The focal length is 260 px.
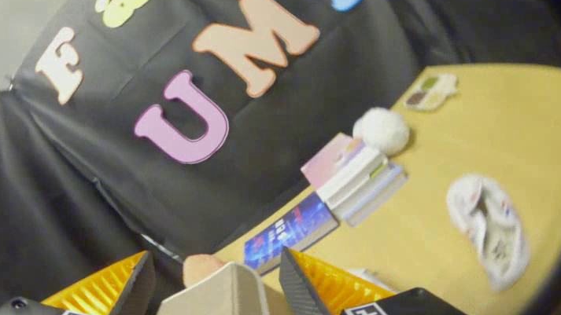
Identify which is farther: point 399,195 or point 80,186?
point 80,186

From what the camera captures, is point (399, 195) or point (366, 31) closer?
point (399, 195)

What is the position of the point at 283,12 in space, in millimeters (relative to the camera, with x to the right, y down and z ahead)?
(44, -575, 776)

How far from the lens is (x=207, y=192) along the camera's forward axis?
919 mm

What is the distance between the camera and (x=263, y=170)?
0.917 metres

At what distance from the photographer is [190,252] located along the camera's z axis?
3.170ft

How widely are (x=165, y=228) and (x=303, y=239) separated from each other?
0.646 m

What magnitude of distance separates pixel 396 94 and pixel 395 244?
685 mm

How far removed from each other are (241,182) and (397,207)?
58.1 centimetres

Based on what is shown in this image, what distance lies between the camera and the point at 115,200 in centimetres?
86.6

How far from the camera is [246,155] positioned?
89.7 cm

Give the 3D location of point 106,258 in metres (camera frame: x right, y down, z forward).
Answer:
(-0.613, 0.441, 0.725)

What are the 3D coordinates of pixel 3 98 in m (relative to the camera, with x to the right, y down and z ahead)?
(-1.266, -0.337, 0.645)

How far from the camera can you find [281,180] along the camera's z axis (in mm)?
932

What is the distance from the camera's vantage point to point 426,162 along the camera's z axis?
1.732 feet

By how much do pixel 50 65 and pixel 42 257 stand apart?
0.915m

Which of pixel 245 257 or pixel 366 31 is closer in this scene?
pixel 245 257

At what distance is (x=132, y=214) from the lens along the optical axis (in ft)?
2.917

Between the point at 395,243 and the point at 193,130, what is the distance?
0.738 metres

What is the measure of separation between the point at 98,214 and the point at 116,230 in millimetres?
101

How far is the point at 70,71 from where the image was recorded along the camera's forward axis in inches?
28.70
